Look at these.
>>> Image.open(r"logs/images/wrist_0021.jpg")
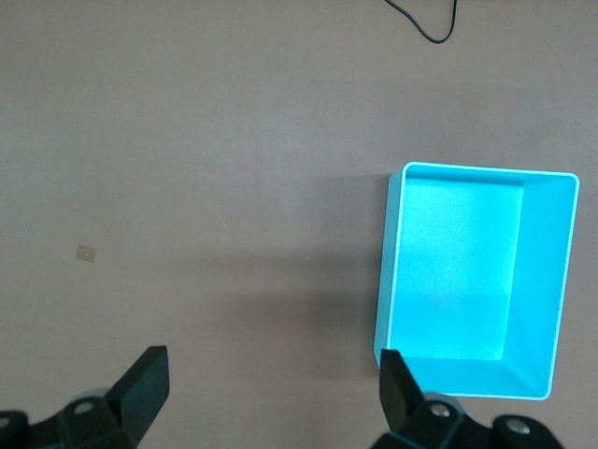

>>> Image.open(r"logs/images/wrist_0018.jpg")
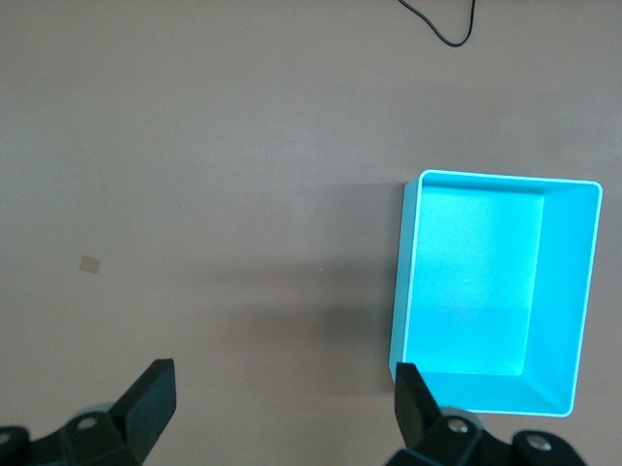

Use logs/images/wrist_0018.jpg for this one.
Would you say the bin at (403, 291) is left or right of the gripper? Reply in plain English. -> Right for the bin at (403, 291).
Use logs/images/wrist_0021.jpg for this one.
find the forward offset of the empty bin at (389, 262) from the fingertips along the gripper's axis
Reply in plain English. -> The empty bin at (389, 262) is 14.3 inches ahead.
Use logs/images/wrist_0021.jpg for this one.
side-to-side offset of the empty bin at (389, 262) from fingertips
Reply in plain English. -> I'd say 5.6 inches to the right.
